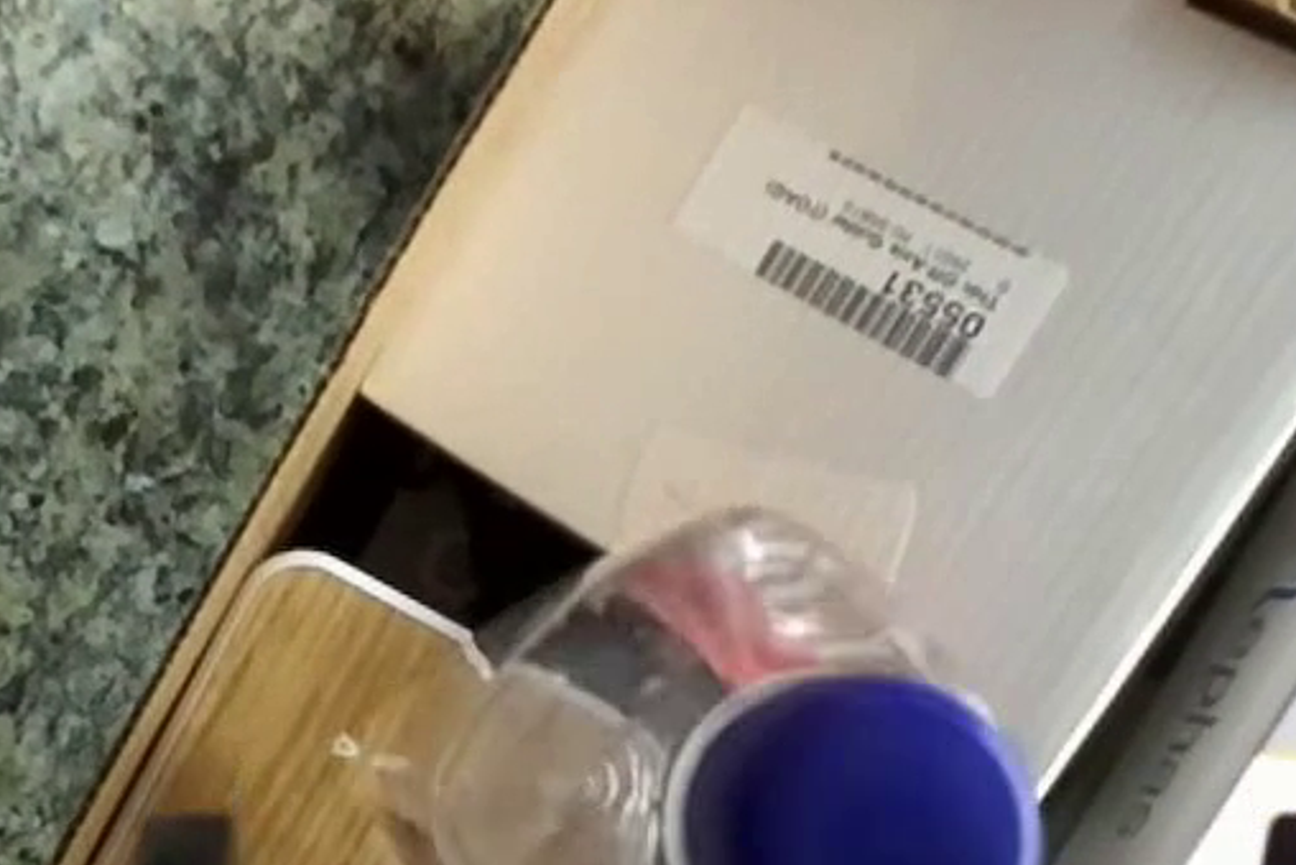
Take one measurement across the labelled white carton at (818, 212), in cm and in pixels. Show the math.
Real size ≈ 14.7 cm
Edge pixels: (571, 56), (1255, 488)
Size in the image = √((1255 − 571)² + (488 − 56)²) = 809 px
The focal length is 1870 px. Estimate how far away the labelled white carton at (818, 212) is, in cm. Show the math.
Depth = focal length × real size ÷ size in the image = 1870 × 14.7 ÷ 809 = 34.0 cm
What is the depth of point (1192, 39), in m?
0.325
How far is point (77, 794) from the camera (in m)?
0.513
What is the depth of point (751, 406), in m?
0.340
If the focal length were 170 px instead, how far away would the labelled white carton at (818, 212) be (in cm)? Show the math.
Depth = focal length × real size ÷ size in the image = 170 × 14.7 ÷ 809 = 3.1 cm
